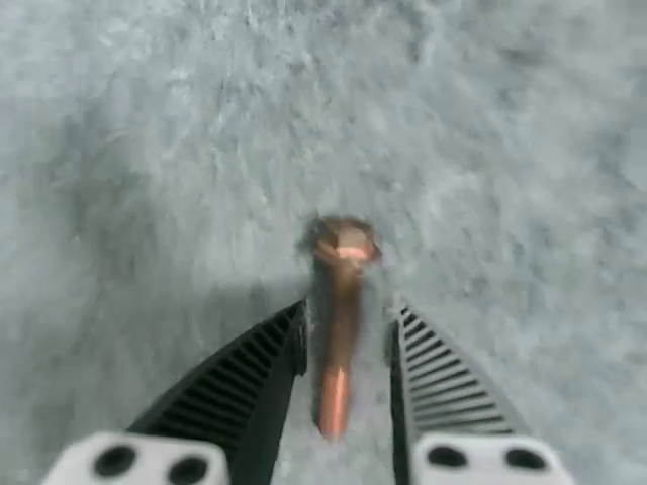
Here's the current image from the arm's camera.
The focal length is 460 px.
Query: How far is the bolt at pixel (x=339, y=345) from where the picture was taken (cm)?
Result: 14.4 cm.
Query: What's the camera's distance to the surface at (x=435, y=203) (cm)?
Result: 13.0 cm or so.
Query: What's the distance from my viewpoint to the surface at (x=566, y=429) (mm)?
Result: Somewhere near 136 mm.
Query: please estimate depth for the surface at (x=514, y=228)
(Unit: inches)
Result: Looks like 5.0 in.
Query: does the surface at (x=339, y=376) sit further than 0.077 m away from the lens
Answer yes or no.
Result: Yes.
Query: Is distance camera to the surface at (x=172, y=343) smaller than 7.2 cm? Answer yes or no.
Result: No.
